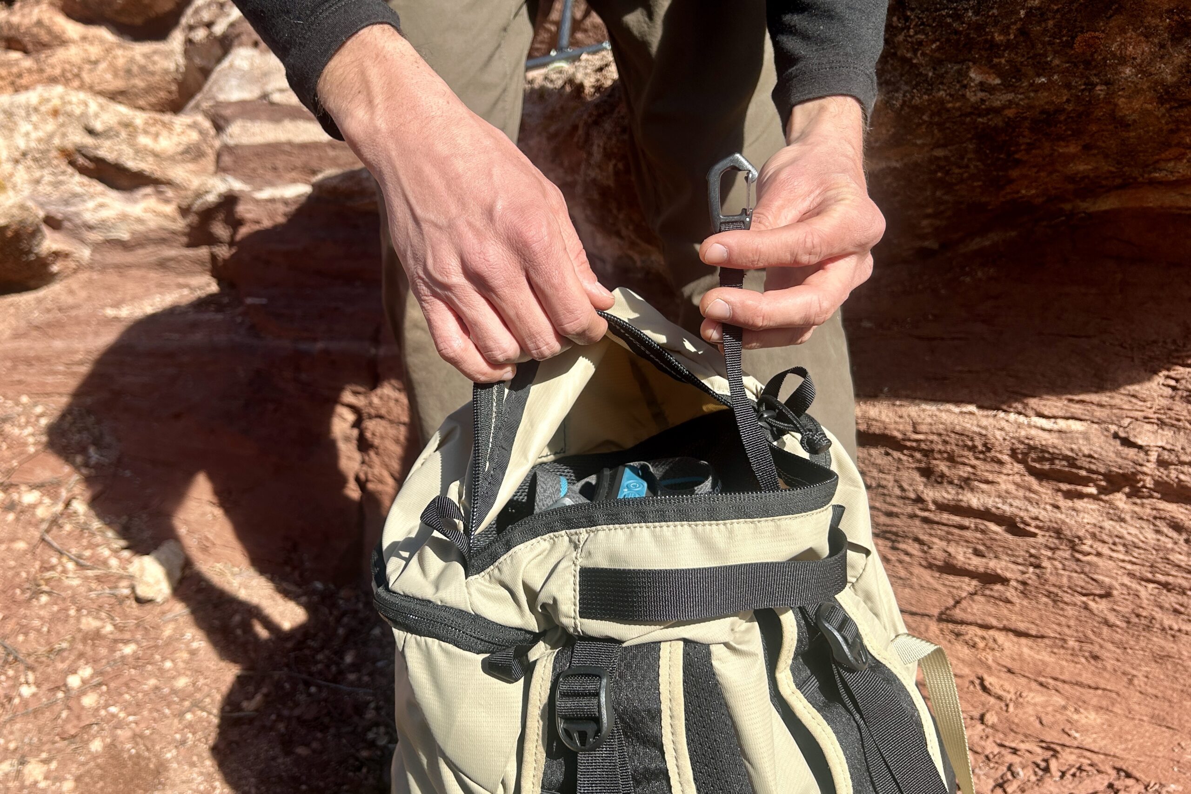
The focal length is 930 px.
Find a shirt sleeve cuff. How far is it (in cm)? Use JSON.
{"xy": [824, 87], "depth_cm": 49.9}
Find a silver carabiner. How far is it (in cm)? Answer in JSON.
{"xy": [715, 194], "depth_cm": 46.3}
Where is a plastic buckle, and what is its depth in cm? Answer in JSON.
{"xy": [584, 724], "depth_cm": 40.0}
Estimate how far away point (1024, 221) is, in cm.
70.5
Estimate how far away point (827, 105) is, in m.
0.497
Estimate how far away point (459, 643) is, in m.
0.428
